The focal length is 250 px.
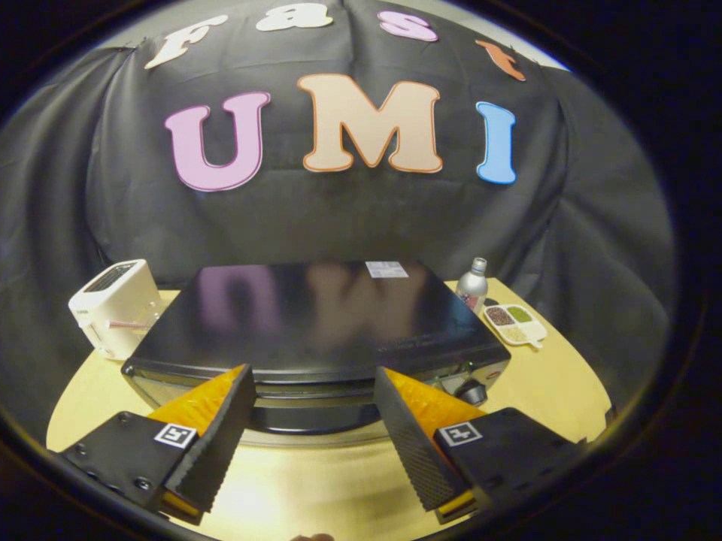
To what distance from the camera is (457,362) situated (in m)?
0.171

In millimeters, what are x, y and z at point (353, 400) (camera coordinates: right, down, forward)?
(-1, 104, 151)

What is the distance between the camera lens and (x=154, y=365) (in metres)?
0.122

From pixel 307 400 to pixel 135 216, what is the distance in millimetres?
738

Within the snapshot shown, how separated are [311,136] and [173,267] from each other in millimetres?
566

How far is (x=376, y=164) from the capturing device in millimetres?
547

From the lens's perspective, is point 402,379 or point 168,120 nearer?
point 402,379

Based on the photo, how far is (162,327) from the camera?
16.6 centimetres

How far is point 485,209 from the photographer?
65.6cm

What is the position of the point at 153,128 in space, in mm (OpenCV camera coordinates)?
(-523, -462, 365)

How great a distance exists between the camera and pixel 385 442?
0.805 feet

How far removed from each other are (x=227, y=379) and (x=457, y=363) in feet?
0.532

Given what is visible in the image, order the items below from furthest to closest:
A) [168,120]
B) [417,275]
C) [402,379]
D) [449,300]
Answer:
[168,120]
[417,275]
[449,300]
[402,379]

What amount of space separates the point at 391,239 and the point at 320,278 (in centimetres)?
40.9

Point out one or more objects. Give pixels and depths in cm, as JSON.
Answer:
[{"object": "toaster oven", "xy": [317, 322], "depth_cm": 20.5}]

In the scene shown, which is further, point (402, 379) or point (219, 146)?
point (219, 146)

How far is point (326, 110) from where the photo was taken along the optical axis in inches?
18.06

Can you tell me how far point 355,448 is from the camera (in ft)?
0.766
